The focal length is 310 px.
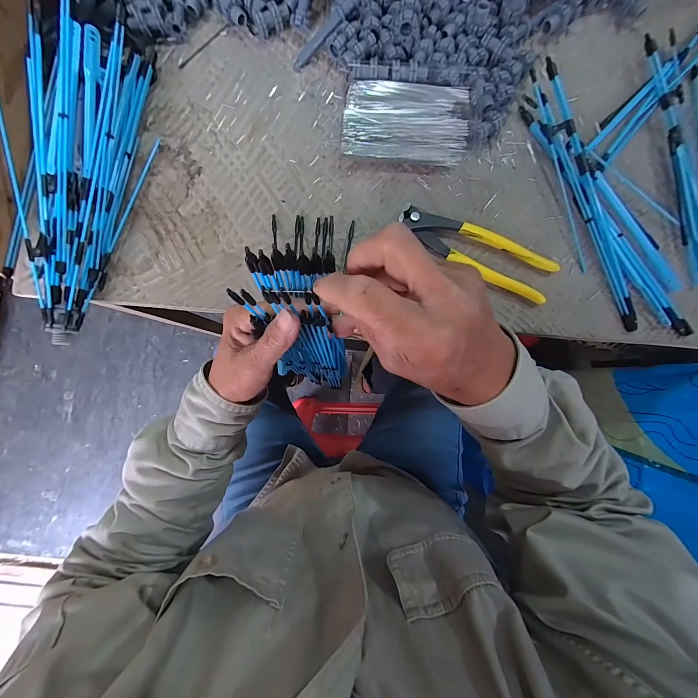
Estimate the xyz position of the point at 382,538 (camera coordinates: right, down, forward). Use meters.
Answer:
(0.029, 0.163, 0.267)

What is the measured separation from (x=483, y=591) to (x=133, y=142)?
0.506 metres

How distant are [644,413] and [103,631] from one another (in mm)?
641

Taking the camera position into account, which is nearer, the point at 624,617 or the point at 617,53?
the point at 624,617

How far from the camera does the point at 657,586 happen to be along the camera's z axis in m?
0.193

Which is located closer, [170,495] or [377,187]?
[170,495]

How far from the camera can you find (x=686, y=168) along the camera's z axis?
1.047 feet

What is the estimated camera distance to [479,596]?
19.2cm

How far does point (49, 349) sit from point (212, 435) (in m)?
1.197

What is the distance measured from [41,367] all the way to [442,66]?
1.399 metres

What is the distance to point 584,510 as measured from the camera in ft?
0.765

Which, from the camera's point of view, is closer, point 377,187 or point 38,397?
point 377,187

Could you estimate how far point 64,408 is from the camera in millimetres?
1046

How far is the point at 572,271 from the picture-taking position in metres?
0.319

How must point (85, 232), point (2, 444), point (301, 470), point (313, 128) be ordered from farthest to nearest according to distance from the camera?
point (2, 444)
point (301, 470)
point (313, 128)
point (85, 232)

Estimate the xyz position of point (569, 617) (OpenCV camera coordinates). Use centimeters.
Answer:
(13.2, 16.0, 18.5)

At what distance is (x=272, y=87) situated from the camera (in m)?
0.342

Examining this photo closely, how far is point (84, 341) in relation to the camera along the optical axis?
106.0 centimetres

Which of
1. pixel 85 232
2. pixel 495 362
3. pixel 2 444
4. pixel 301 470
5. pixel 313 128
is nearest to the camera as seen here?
pixel 495 362

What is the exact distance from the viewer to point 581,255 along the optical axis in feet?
1.044

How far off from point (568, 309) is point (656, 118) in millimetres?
230

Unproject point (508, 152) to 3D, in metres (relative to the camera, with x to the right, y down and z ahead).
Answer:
(0.171, -0.211, 0.333)

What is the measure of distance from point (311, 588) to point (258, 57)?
1.688 feet
